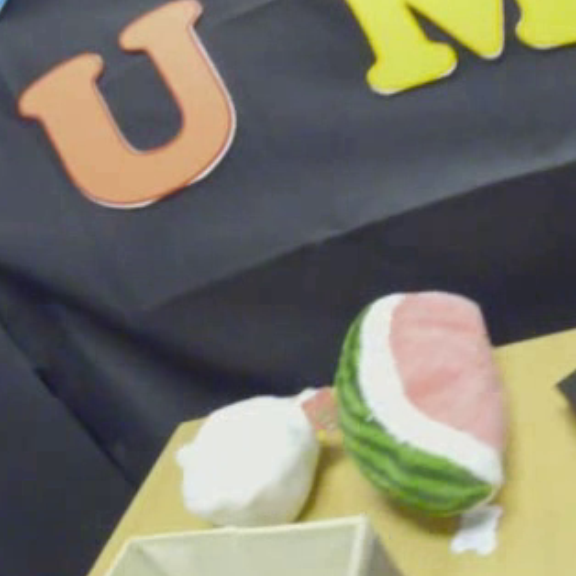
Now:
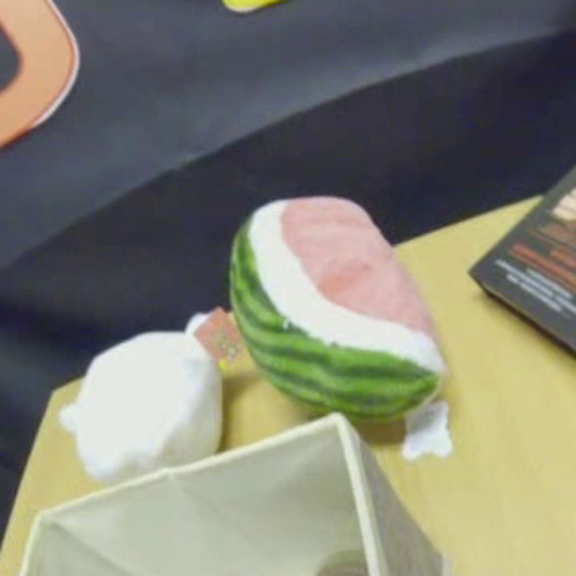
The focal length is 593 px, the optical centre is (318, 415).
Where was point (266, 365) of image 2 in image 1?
[352, 448]
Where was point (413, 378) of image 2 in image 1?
[467, 485]
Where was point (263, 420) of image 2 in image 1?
[346, 490]
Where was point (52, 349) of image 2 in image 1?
[189, 384]
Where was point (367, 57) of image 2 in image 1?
[506, 151]
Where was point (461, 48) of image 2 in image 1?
out of view
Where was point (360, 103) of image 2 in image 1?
[496, 196]
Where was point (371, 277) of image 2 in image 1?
[456, 385]
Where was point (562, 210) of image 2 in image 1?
out of view
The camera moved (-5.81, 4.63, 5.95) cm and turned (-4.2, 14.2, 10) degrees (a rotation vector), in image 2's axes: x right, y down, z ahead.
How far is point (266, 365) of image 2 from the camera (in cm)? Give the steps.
In image 1: (352, 448)
Lens distortion: too large to triangulate
Depth by eye ≈ 46.0 cm
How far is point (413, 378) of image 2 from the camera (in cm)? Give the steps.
In image 1: (467, 485)
Lens distortion: too large to triangulate
Depth by eye ≈ 41.3 cm
